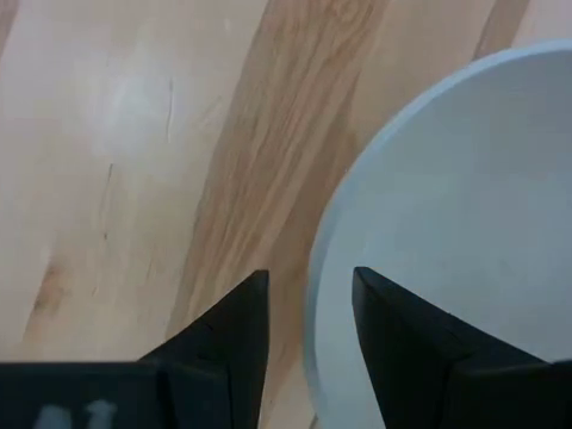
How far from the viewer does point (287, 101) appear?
16.3 cm

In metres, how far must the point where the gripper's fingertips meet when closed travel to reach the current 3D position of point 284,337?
0.075

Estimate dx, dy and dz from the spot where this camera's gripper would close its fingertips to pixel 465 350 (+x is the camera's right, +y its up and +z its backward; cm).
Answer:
(2.2, -0.2, 4.8)

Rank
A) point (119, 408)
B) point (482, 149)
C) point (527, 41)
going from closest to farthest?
point (119, 408) < point (482, 149) < point (527, 41)

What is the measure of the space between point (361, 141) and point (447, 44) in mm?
56

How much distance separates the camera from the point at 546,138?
5.76 inches

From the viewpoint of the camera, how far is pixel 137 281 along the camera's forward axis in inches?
6.43

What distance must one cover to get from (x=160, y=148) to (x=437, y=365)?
13.4 centimetres

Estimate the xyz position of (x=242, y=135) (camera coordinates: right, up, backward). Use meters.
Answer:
(-0.018, 0.033, -0.162)

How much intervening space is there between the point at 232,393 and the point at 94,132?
0.133 m

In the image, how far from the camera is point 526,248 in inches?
6.81

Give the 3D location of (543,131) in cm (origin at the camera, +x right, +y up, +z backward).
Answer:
(9.5, 3.0, -14.4)

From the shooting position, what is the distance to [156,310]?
6.53 inches

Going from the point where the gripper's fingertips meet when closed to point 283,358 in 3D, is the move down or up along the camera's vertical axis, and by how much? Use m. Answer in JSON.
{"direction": "down", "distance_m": 0.046}

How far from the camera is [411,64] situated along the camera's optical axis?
16.8 cm

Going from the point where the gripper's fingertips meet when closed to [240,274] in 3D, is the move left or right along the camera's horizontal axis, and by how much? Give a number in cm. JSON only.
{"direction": "left", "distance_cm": 2.7}

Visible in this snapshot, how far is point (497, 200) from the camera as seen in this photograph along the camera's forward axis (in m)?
0.166

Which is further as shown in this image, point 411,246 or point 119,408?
point 411,246

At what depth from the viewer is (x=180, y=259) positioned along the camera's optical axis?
0.540 feet

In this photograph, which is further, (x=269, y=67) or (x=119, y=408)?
(x=269, y=67)

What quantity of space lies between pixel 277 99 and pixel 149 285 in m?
0.096

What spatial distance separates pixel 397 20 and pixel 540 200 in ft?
0.322

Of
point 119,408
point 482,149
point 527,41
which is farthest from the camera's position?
point 527,41

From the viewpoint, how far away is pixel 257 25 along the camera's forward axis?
6.23 inches

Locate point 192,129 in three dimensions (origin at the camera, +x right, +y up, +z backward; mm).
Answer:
(-39, 35, -159)
